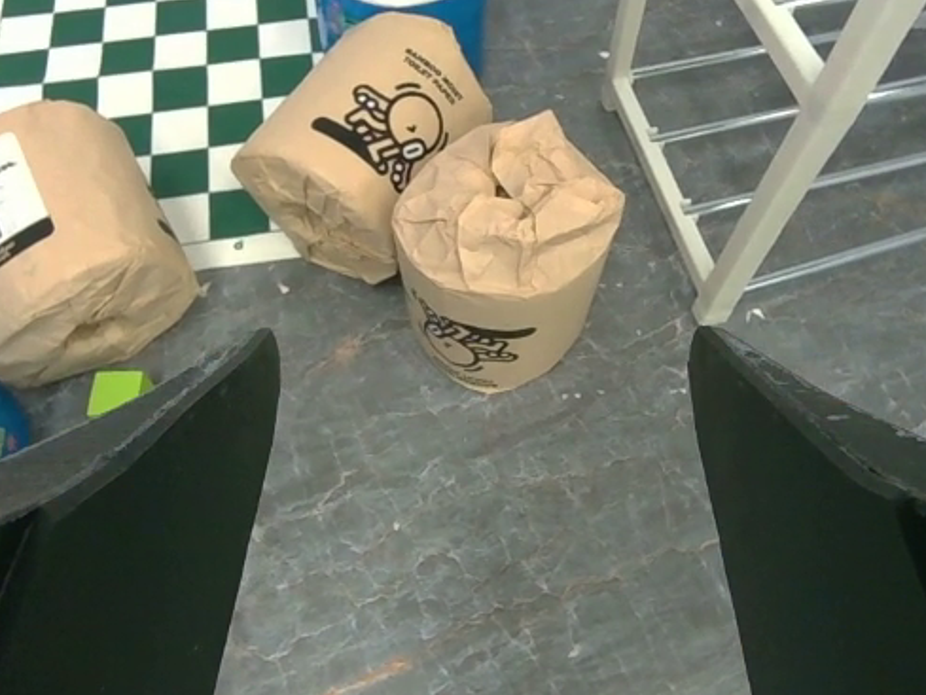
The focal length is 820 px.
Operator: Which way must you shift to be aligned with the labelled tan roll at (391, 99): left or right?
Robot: left
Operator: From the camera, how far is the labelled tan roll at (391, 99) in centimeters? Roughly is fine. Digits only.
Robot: 43
